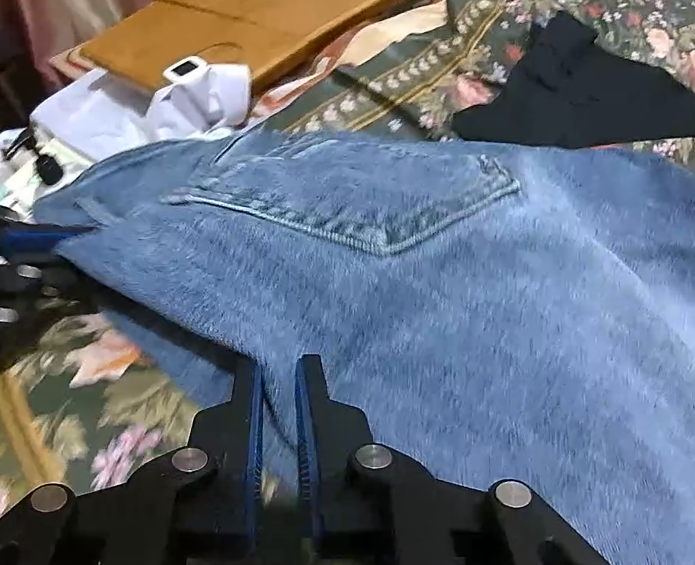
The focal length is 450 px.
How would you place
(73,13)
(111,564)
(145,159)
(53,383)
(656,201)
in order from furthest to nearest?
(73,13) > (145,159) > (656,201) > (53,383) > (111,564)

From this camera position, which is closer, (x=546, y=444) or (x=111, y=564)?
(x=111, y=564)

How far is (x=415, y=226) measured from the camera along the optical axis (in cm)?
15.3

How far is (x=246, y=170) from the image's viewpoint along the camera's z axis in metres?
0.190

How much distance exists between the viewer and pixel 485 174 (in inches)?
6.76

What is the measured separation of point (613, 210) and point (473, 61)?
1.055 ft

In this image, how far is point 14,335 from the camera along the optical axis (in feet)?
0.417

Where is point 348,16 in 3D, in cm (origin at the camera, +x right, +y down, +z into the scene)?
(1.3, -34.3, 51.5)

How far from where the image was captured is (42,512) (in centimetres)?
5.3

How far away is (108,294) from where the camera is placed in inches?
6.52

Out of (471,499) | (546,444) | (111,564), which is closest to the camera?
(111,564)

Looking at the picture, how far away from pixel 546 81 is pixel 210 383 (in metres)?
0.429

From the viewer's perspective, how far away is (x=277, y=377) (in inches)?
4.78

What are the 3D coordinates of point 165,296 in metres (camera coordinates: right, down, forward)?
(-0.061, 0.005, 0.142)

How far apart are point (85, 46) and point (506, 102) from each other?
594mm

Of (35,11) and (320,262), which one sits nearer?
(320,262)

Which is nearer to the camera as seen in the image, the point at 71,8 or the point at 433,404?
the point at 433,404

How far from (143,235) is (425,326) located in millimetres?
112

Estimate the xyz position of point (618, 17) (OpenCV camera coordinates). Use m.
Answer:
(0.392, -0.347, 0.458)

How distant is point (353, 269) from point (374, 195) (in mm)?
37

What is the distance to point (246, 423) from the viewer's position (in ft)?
0.296

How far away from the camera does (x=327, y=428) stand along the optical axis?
0.295 ft

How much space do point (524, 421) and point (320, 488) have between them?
66mm
